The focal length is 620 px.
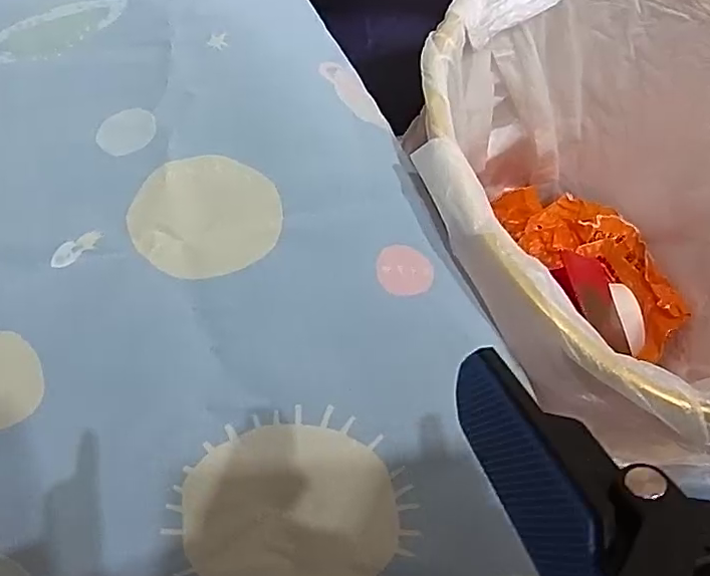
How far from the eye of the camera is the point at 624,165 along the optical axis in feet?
1.282

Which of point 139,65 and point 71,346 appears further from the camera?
point 139,65

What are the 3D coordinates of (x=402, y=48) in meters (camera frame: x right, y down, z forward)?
(0.052, -0.230, 0.574)

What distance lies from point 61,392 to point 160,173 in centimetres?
8.7

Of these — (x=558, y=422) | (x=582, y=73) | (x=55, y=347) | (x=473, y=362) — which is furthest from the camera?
(x=582, y=73)

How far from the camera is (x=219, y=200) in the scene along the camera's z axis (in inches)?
8.29

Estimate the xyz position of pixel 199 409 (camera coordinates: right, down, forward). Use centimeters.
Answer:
(-4.5, 3.7, 17.8)

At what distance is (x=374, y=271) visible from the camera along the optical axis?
20.4 centimetres

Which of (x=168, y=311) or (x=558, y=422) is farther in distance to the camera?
(x=168, y=311)

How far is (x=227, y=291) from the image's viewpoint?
0.196 meters

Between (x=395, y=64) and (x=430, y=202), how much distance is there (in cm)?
41.6

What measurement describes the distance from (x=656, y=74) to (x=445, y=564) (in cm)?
30.7

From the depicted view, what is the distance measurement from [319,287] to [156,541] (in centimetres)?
9.4

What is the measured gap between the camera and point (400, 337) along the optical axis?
0.195m

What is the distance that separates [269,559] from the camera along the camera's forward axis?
0.532ft

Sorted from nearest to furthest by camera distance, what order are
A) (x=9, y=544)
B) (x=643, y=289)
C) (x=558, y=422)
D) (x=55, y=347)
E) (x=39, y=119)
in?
(x=558, y=422)
(x=9, y=544)
(x=55, y=347)
(x=39, y=119)
(x=643, y=289)

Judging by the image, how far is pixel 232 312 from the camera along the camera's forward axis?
0.633ft

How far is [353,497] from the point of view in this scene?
0.565ft

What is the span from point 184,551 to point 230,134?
148mm

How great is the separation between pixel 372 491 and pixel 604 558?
105 mm

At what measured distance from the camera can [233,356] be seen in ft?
0.613

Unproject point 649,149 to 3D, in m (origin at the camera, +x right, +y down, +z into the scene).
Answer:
(0.200, -0.081, 0.372)

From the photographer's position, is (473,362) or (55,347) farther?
(55,347)
